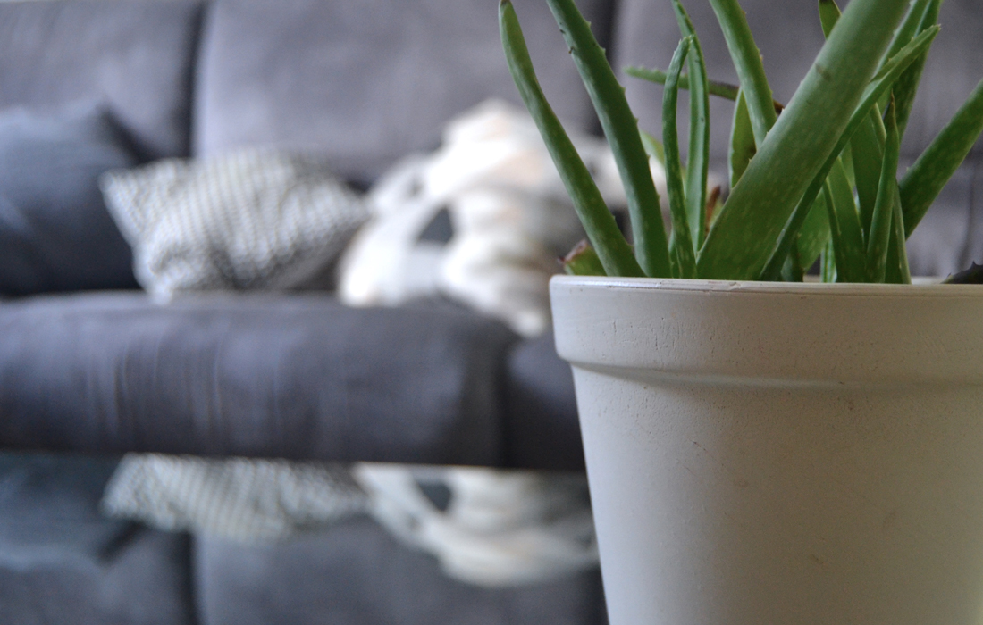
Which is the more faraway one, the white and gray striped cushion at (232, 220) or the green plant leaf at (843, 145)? the white and gray striped cushion
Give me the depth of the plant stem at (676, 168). 0.643 m
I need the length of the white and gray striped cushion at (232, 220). 0.415 m
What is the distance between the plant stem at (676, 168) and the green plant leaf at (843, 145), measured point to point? 0.078 m
